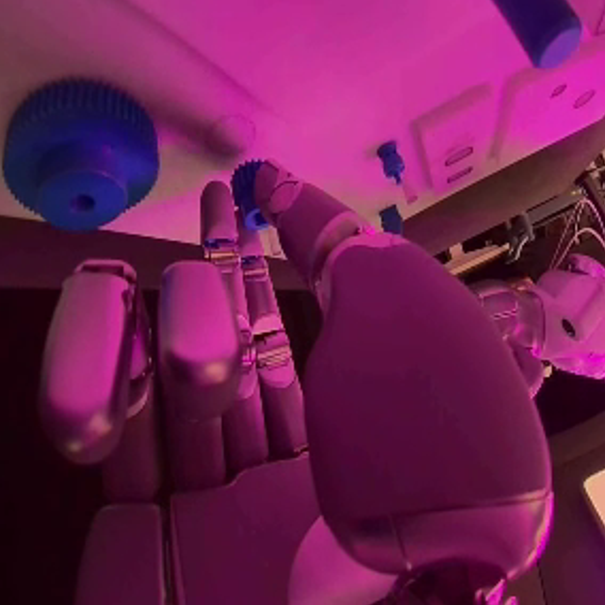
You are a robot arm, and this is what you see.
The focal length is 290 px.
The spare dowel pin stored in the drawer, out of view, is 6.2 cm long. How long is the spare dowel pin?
6.2 cm
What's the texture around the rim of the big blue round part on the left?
ridged with teeth
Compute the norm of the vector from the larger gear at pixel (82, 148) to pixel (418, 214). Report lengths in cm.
32.4 centimetres
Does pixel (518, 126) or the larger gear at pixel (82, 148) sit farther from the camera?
pixel (518, 126)
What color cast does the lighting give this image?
strong pink/magenta
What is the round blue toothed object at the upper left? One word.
gear
